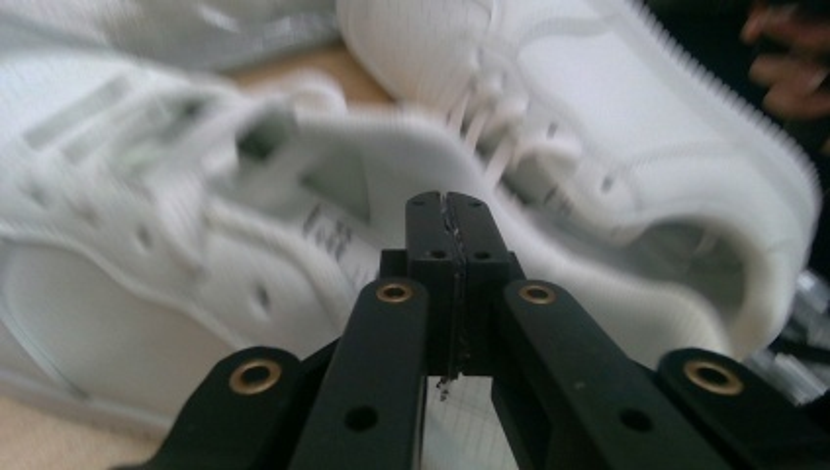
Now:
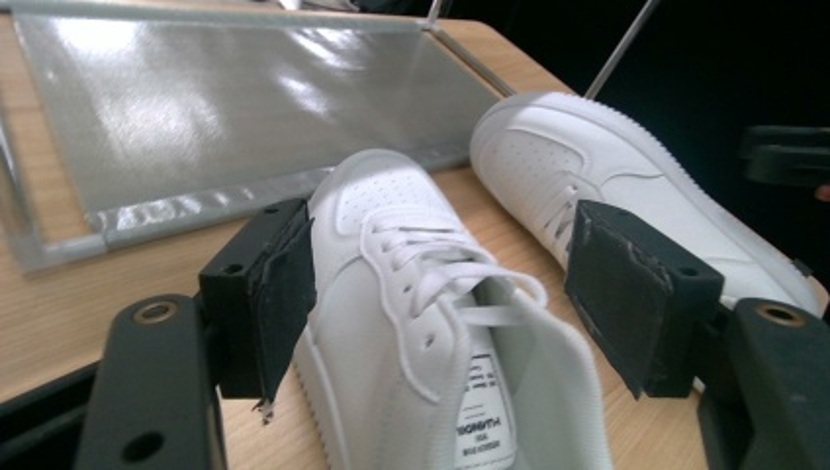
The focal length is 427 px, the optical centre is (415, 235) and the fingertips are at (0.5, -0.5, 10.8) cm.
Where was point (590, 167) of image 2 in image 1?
[499, 24]
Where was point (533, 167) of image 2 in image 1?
[421, 33]
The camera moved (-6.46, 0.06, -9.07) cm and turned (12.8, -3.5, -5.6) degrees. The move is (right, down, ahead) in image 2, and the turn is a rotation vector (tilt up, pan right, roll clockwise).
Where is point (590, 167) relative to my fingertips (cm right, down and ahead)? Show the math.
Match in image 1: (499, 24)
Lens distortion: small
Corrected for the turn = (499, 24) rotated by (-12.8, 3.5, 5.6) degrees = (534, 140)
Shift in x = 534 − 590 = -56 px
Pixels from centre = 534 − 415 = 119 px
Depth = (focal length × move right − pixels from centre × move ahead) / shift = (427 × (-6.46) − 119 × (-9.07)) / (-56) = (-2758.42 − (-1079.33)) / (-56) = -1679.09 / (-56) = 30.0 cm
Right of the camera = (x − centre x) × depth / focal length = (590 − 415) × 30.0 / 427 = 12.3 cm
Down from the camera = (y − centre y) × depth / focal length = (167 − 235) × 30.0 / 427 = -4.8 cm
Offset = (right, down, depth) − fingertips = (12.3, -4.8, 30.0) − (0.5, -0.5, 10.8) = (11.8, -4.3, 19.2) cm
Between the fingers? no
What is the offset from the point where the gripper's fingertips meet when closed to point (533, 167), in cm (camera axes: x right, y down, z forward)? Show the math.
Match in image 1: (421, 33)
Lens distortion: small
Corrected for the turn = (421, 33) rotated by (-12.8, 3.5, 5.6) degrees = (460, 142)
Shift in x = 460 − 533 = -73 px
Pixels from centre = 460 − 415 = 45 px
Depth = (focal length × move right − pixels from centre × move ahead) / shift = (427 × (-6.46) − 45 × (-9.07)) / (-73) = (-2758.42 − (-408.15)) / (-73) = -2350.27 / (-73) = 32.2 cm
Right of the camera = (x − centre x) × depth / focal length = (533 − 415) × 32.2 / 427 = 8.9 cm
Down from the camera = (y − centre y) × depth / focal length = (167 − 235) × 32.2 / 427 = -5.1 cm
Offset = (right, down, depth) − fingertips = (8.9, -5.1, 32.2) − (0.5, -0.5, 10.8) = (8.4, -4.6, 21.4) cm
Between the fingers? no
